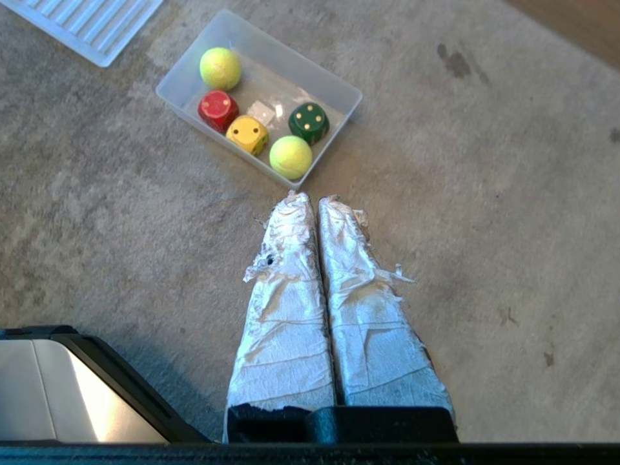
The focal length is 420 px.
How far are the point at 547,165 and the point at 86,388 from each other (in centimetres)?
73.9

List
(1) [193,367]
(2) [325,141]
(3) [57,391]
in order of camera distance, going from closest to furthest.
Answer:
1. (3) [57,391]
2. (1) [193,367]
3. (2) [325,141]

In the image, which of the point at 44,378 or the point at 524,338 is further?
the point at 524,338

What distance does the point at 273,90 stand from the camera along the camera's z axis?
0.704 meters

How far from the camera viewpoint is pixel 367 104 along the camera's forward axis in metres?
0.711

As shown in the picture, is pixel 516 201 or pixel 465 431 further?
pixel 516 201

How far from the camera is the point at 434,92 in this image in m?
0.725

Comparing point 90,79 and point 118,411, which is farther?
point 90,79

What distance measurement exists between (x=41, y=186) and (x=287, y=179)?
41.1cm

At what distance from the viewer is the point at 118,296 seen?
0.630 m

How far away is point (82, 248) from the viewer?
640 millimetres

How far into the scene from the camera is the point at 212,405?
611 mm

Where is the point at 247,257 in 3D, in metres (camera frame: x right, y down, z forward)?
(-0.101, 0.040, 0.654)

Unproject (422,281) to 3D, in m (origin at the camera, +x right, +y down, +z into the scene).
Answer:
(0.173, 0.078, 0.663)

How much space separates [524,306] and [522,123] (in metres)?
0.306

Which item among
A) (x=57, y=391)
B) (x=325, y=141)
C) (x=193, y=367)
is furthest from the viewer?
(x=325, y=141)

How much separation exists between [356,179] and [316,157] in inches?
2.91

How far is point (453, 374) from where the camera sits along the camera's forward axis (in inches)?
25.26

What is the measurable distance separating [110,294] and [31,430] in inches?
11.33

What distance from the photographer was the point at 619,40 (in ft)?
2.528

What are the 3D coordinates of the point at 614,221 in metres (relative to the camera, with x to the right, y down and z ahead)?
(0.492, -0.017, 0.706)

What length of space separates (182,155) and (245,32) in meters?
0.222

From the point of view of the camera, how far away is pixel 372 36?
29.04 inches
